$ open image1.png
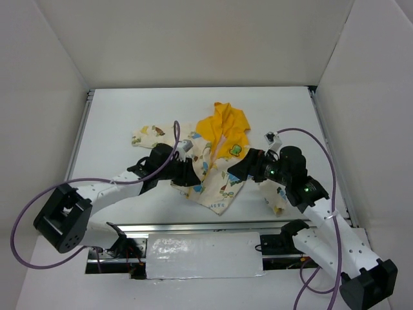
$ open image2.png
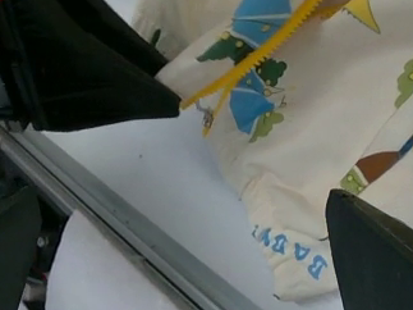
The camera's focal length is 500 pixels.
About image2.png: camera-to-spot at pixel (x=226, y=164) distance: 38cm
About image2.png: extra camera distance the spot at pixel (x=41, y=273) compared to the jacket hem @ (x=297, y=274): 22cm
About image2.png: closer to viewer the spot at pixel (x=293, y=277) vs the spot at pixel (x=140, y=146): the spot at pixel (x=293, y=277)
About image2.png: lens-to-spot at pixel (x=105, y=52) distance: 27cm
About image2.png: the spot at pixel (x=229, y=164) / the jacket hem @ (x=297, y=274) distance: 10cm
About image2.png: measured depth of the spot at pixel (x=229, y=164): 38cm
